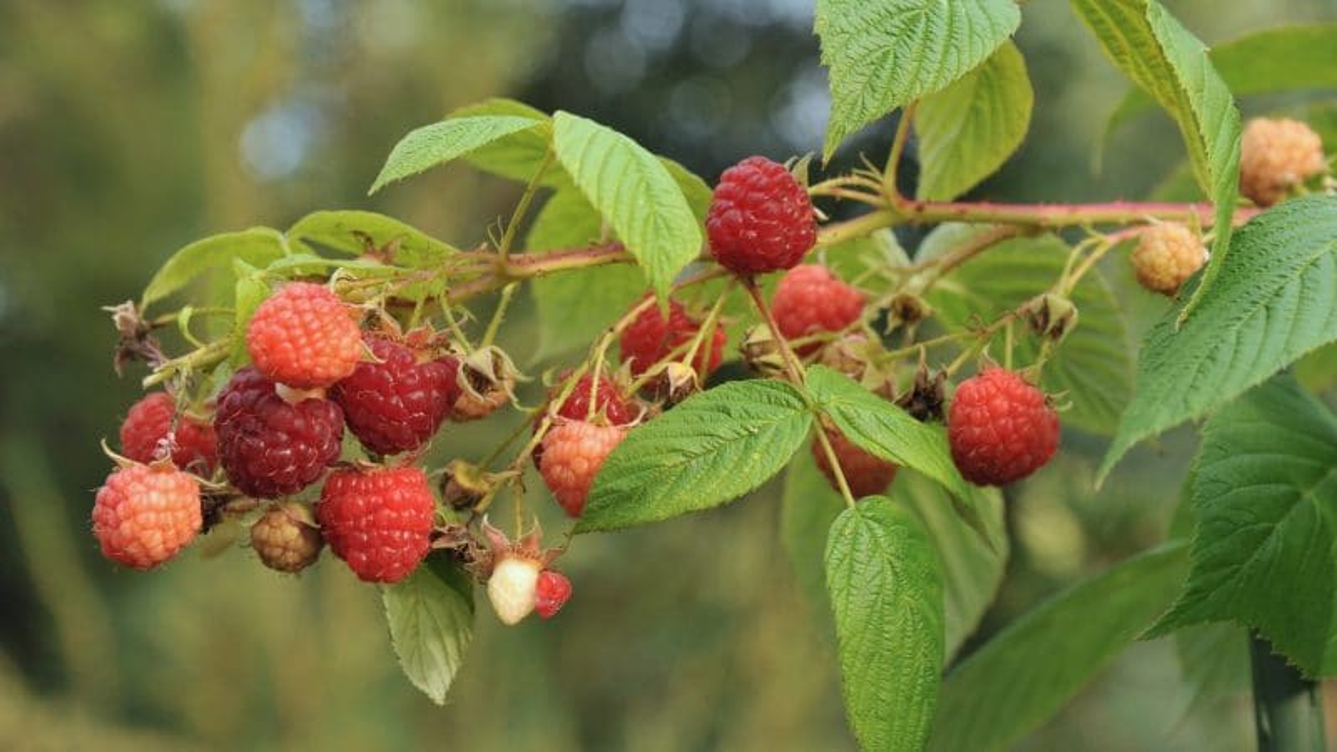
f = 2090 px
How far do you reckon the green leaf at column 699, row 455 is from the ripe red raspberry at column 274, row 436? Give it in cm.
It comes to 6.5 cm.

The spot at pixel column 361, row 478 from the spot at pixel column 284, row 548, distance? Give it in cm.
I'd say 1.7 cm.

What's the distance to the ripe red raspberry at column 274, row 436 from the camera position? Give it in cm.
It's 31.8 cm away.

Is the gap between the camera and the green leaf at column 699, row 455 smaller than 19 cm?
no

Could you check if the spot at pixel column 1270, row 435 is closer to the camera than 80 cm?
yes

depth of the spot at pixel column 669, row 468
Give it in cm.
I'd estimate 31.4 cm.

